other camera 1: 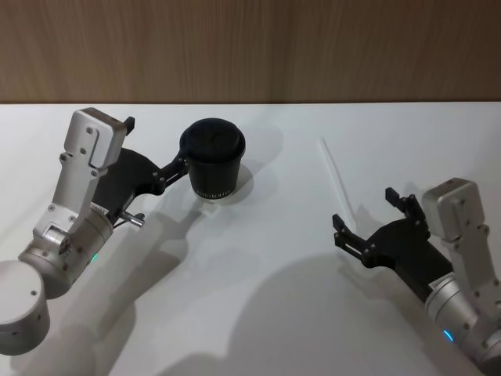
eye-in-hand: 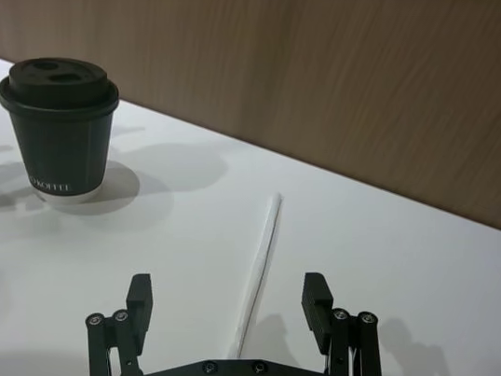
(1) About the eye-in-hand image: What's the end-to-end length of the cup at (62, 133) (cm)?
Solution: 11.4
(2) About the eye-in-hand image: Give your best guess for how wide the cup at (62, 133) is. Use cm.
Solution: 7.2
